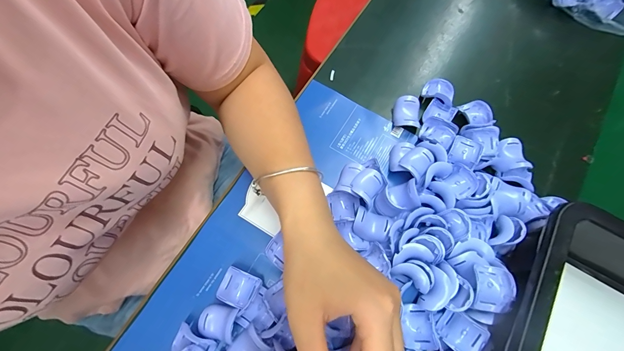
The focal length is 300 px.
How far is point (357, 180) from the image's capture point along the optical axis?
0.309 m

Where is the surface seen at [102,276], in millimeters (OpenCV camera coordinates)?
(-241, 116, 347)

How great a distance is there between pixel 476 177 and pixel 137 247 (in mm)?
389

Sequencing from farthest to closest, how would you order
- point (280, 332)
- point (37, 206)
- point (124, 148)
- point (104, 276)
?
point (104, 276), point (280, 332), point (124, 148), point (37, 206)

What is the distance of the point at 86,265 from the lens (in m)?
0.234

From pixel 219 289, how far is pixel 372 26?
0.373 metres

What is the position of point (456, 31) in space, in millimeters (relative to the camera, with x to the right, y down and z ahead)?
(196, -196, 409)

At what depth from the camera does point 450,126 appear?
0.339 metres

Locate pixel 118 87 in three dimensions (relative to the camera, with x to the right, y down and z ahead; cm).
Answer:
(-12.3, -5.6, 19.2)

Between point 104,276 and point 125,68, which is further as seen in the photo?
point 104,276

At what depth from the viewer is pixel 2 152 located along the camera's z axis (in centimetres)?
16.0

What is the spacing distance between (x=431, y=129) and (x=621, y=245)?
19.1cm

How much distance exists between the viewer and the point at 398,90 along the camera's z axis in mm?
378

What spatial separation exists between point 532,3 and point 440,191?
0.355 metres

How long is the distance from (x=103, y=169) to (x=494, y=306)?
32.8cm

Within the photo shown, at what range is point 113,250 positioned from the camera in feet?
1.138

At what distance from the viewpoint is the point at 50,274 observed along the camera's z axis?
209 mm

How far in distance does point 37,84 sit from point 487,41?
18.92 inches

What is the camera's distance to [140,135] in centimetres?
21.4

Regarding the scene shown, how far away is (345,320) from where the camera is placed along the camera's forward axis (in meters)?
0.273

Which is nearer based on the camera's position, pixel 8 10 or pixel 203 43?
pixel 8 10

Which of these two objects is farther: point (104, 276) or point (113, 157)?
point (104, 276)

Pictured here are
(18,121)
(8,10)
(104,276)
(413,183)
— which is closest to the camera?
(8,10)
